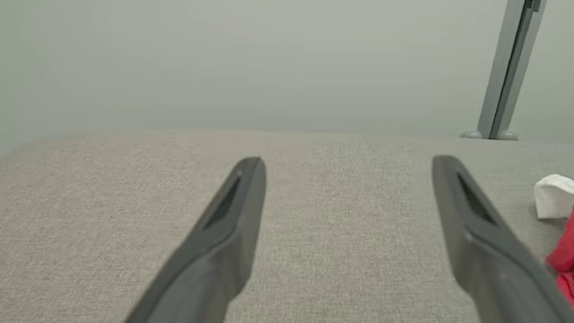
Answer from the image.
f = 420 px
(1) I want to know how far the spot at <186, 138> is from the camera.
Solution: 47.8 centimeters
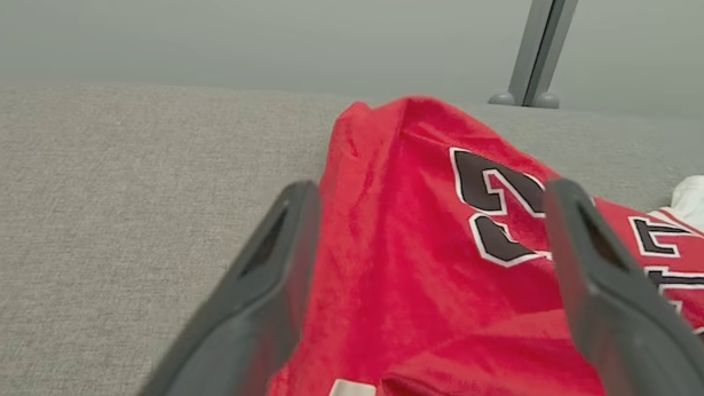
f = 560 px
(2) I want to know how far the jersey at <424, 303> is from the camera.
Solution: 27.7 centimeters
